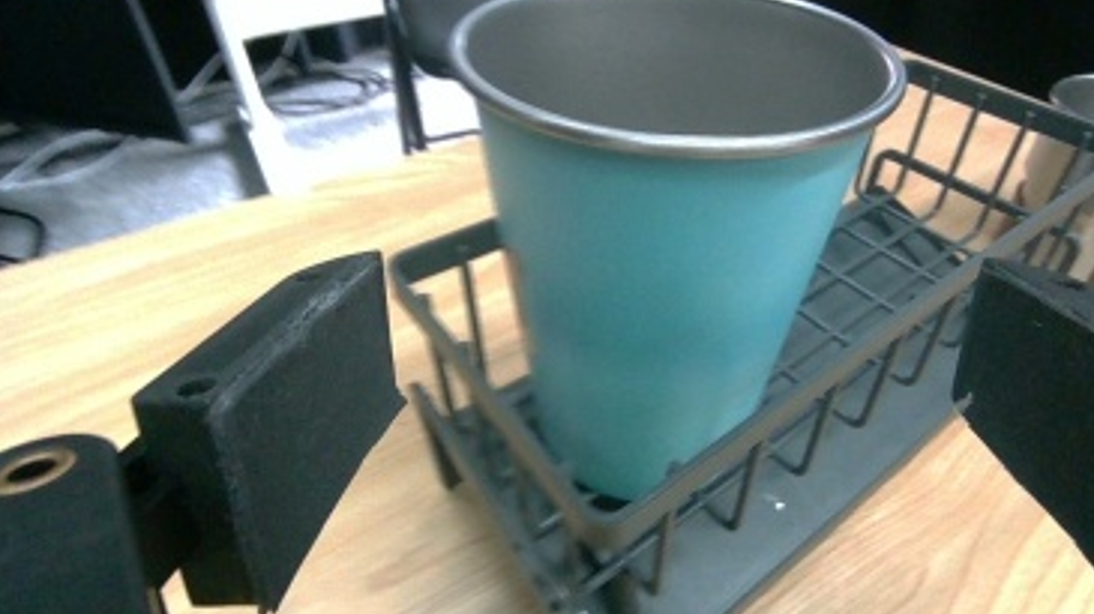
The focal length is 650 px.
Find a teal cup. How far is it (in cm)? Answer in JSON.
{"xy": [687, 97], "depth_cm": 16.9}
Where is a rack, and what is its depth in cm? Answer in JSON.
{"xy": [699, 525], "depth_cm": 19.5}
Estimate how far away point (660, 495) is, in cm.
11.4
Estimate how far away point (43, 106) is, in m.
1.452
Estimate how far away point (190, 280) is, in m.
0.313
